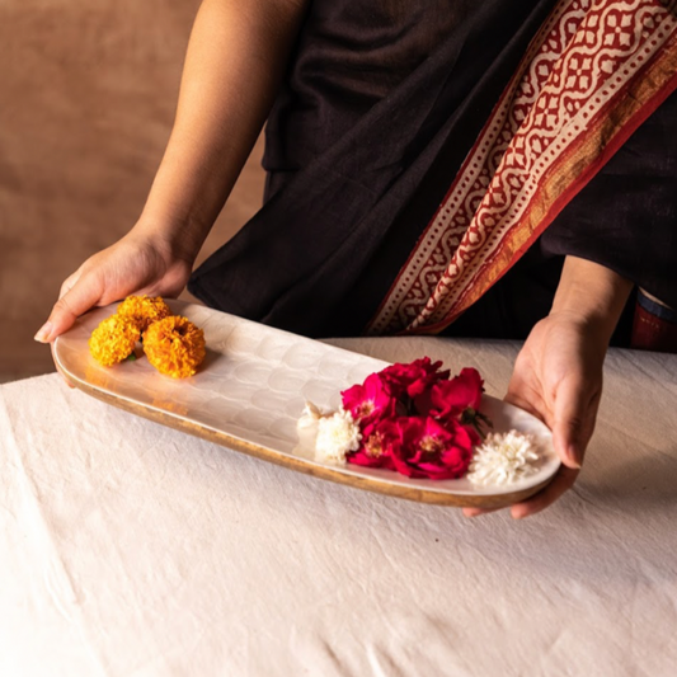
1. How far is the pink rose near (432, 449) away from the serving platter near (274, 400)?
0.6 ft or so.
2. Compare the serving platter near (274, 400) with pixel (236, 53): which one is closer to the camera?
That would be the serving platter near (274, 400).
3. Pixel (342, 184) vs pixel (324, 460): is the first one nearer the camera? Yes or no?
No
